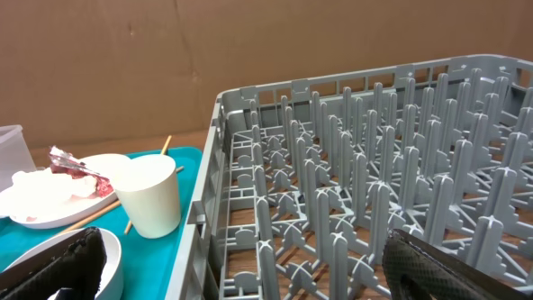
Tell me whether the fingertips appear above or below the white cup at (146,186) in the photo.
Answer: below
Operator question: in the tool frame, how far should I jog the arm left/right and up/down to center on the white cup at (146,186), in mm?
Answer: 105mm left, then 109mm down
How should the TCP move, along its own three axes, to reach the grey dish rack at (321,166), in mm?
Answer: 116mm right, then 149mm down, then 305mm forward
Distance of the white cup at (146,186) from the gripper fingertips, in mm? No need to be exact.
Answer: 245mm
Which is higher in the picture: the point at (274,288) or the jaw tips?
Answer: the jaw tips
